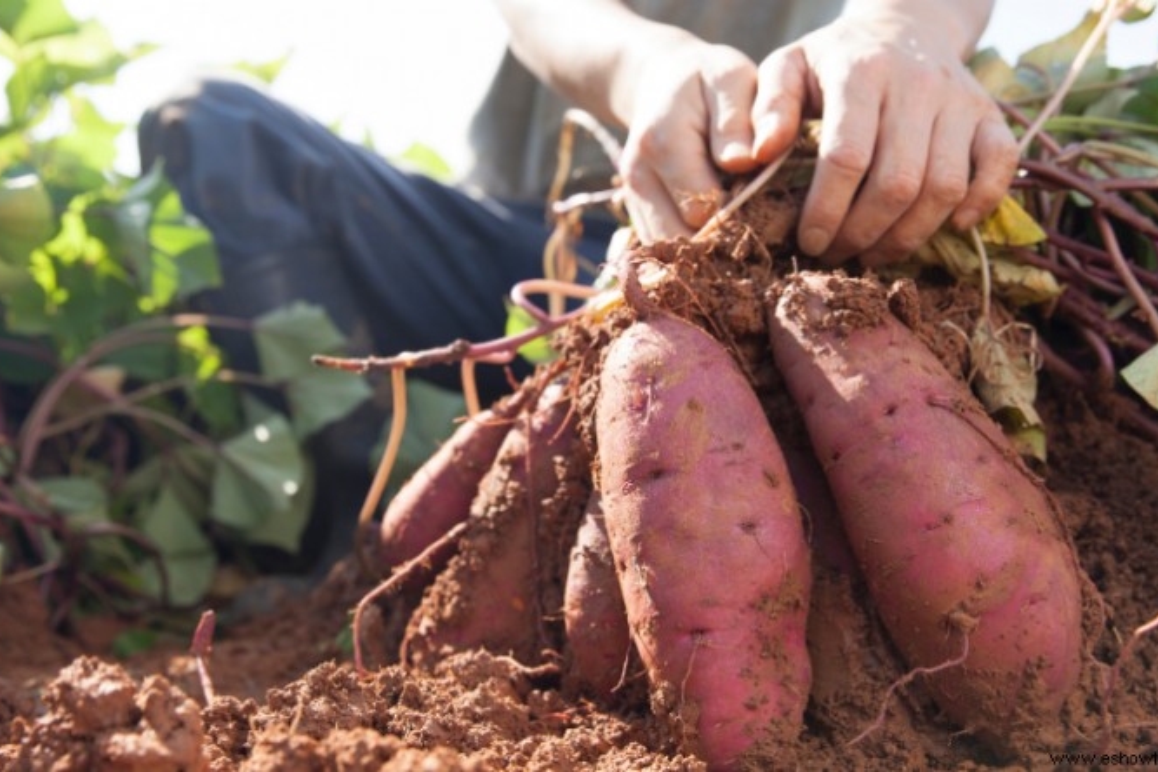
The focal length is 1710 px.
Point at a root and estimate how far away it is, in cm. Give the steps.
Position in the image: (383, 470)
Opposite edges: (362, 569), (404, 371)
Span in pixels = √((404 − 362)² + (569 − 371)²) = 202 px
True span ≈ 9.0 cm
Depth = focal length × true span ÷ span in pixels = 1710 × 9.0 ÷ 202 = 76.2 cm
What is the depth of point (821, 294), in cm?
65.6
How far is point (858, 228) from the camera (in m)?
0.684
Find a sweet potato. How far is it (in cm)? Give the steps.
Position in the image: (934, 508)
Opposite edges: (805, 275), (1045, 717)
Span in pixels = √((1045 − 805)² + (717 − 275)²) = 503 px
True span ≈ 18.5 cm
Depth = focal length × true span ÷ span in pixels = 1710 × 18.5 ÷ 503 = 62.9 cm
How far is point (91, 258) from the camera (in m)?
1.120
